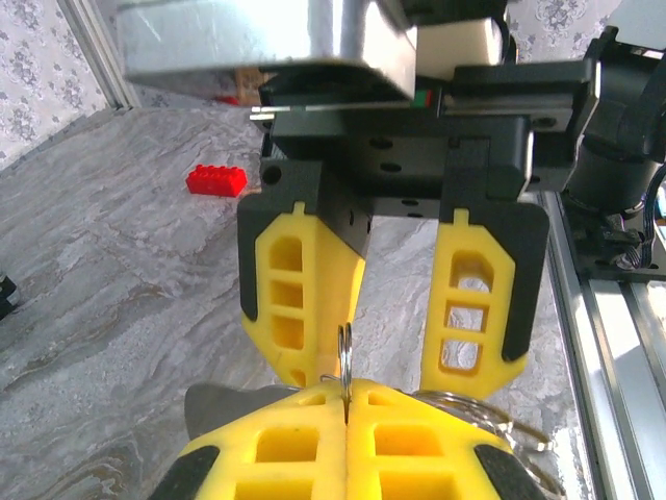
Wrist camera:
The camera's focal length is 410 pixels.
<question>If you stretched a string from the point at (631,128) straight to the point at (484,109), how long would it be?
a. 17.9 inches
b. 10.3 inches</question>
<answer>b</answer>
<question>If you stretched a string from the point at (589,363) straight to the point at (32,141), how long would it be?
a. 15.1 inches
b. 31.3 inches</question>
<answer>b</answer>
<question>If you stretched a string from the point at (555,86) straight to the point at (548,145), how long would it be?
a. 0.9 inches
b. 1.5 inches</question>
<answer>a</answer>
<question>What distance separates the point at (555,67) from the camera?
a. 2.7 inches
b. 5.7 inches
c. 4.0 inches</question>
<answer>c</answer>
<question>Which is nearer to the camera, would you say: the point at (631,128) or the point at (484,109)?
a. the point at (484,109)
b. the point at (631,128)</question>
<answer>a</answer>
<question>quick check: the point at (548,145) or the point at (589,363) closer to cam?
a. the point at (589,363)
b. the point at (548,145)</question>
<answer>b</answer>
